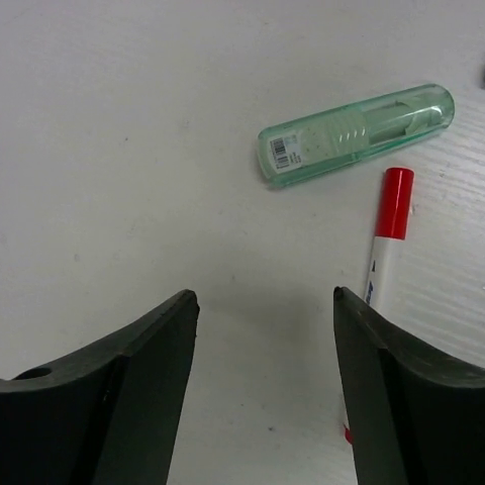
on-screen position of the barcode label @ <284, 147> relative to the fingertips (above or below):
above
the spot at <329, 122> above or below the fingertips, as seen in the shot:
above
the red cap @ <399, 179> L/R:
right
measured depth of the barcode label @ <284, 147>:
18.2 centimeters
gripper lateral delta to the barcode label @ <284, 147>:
0.8 centimeters to the right
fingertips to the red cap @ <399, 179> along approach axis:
5.0 centimeters
